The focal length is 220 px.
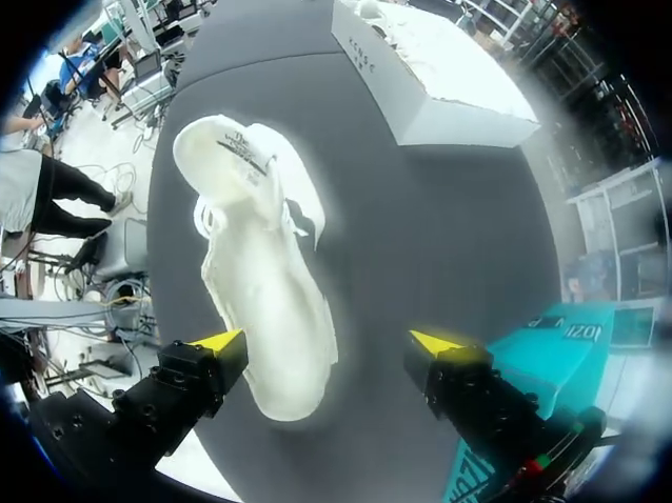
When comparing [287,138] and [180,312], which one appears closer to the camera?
[180,312]

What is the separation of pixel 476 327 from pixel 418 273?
0.125m

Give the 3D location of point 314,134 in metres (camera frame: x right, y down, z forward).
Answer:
(-0.028, -0.158, 0.268)

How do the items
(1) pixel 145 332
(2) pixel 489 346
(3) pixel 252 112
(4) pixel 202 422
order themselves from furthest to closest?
1. (1) pixel 145 332
2. (3) pixel 252 112
3. (2) pixel 489 346
4. (4) pixel 202 422

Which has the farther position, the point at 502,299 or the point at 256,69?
the point at 256,69

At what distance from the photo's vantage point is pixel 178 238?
0.760 feet

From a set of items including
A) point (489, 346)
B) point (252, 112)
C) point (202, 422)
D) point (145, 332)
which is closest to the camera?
point (202, 422)

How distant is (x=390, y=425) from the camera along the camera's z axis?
0.220 metres

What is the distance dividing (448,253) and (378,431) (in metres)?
0.254

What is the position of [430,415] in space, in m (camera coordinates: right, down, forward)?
(0.133, 0.226, 0.226)

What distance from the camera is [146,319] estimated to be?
0.721 meters

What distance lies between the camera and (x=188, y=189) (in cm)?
24.2

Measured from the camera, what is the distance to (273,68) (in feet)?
0.940

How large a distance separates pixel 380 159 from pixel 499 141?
0.253 meters

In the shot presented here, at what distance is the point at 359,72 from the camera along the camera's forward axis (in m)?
0.296

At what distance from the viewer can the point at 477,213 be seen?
27.5 cm

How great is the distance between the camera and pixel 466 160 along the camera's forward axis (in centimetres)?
28.8

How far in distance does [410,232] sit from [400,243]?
0.78 inches

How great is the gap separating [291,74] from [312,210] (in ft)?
0.878

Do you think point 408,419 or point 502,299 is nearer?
point 408,419

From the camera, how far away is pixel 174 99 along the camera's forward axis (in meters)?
0.264

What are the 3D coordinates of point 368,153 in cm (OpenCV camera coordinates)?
(4.3, -12.9, 27.1)

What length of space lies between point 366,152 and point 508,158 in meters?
0.300
